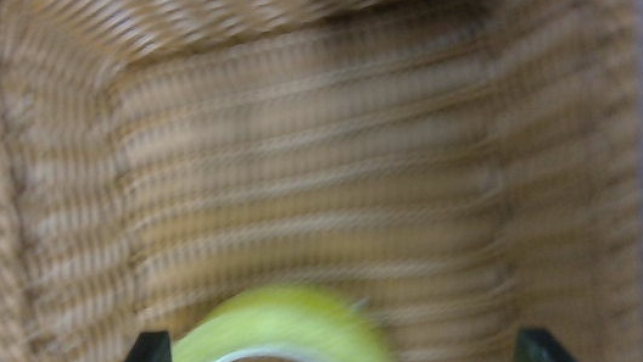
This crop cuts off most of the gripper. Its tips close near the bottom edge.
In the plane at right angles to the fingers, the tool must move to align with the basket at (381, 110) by 2.2 centimeters right and 6.0 centimeters up.
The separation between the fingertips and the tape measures 6.5 centimeters.
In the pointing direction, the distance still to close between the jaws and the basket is 11.3 centimeters.
